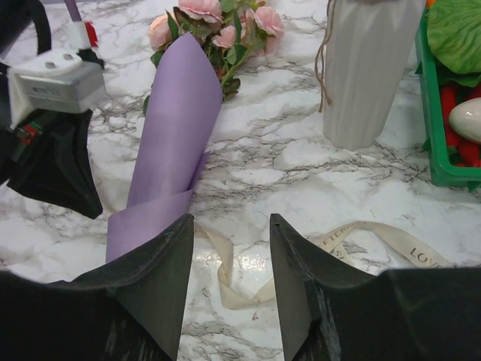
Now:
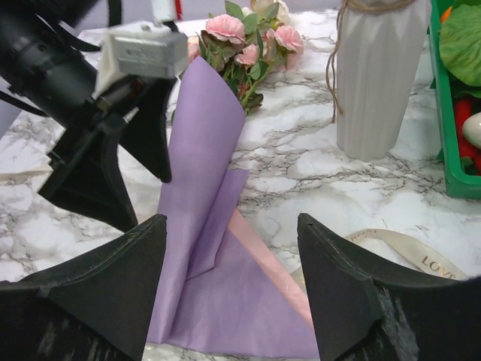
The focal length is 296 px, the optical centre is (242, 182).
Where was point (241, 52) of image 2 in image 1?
[218, 33]
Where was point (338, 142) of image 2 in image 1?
[325, 131]
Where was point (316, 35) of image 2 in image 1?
[298, 15]
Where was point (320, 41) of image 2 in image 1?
[302, 22]
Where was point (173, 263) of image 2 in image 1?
hidden
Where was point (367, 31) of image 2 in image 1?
[362, 21]
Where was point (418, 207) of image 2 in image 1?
[404, 197]
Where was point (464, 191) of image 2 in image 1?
[449, 180]
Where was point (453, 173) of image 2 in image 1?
[440, 164]
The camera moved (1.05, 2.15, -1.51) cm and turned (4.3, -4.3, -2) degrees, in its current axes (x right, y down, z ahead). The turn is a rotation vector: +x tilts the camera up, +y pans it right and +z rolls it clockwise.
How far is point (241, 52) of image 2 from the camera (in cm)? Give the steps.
Match in image 1: (218, 33)
Lens distortion: small
Corrected for the turn = (218, 33) rotated by (-4.3, 4.3, 2) degrees = (245, 60)
Shift in y = 60 - 52 = 8 px, too small to triangulate
Depth by eye ~ 52.3 cm
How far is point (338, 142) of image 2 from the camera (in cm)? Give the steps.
Match in image 1: (325, 131)
Lens distortion: small
Corrected for the turn = (325, 131) rotated by (-4.3, 4.3, 2) degrees = (350, 156)
Shift in y = 156 - 142 = 14 px
Pixels from centre = 156 - 182 = -26 px
Depth = (focal length * move down - pixels from centre * move ahead) / shift = (296 * 2.15 - (-26) * (-1.51)) / 14 = (636.4 - 39.26) / 14 = 597.14 / 14 = 42.7 cm
